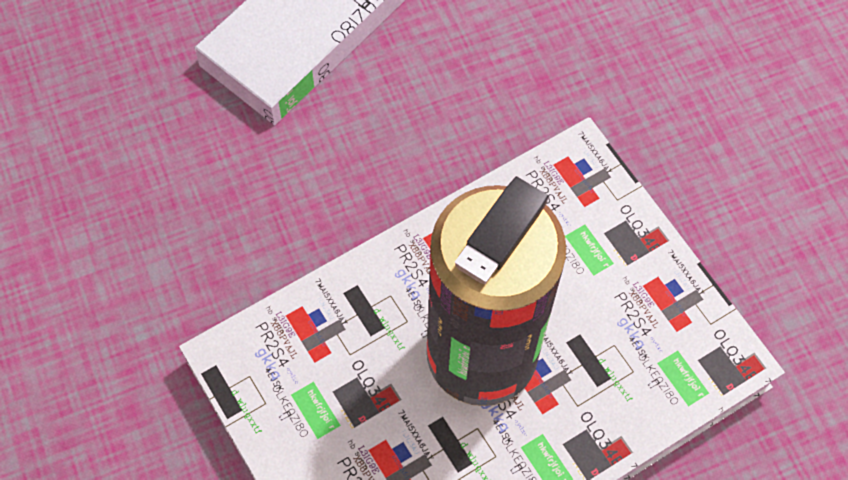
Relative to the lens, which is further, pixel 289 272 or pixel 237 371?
pixel 289 272

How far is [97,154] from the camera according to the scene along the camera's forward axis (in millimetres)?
702

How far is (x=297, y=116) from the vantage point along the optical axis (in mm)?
713

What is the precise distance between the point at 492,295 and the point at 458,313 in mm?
24

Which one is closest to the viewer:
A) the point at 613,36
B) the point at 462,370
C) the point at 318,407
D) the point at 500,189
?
the point at 500,189

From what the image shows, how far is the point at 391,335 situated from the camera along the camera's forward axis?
2.090ft

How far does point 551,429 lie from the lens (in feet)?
2.031

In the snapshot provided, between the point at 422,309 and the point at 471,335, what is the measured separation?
11.0 centimetres

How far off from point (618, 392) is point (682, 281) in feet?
0.219

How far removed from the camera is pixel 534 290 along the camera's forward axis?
0.504m

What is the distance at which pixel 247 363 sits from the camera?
0.631m

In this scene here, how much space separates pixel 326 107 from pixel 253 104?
0.129 ft

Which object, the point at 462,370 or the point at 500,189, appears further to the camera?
the point at 462,370

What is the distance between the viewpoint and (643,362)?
0.633m

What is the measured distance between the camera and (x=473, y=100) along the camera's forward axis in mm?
718

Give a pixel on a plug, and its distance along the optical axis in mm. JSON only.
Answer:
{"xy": [501, 230], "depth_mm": 504}

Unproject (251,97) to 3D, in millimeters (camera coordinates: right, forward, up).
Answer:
(-92, 702, 76)

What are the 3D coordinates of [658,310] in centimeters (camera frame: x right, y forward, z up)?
(11.4, 64.4, -3.4)
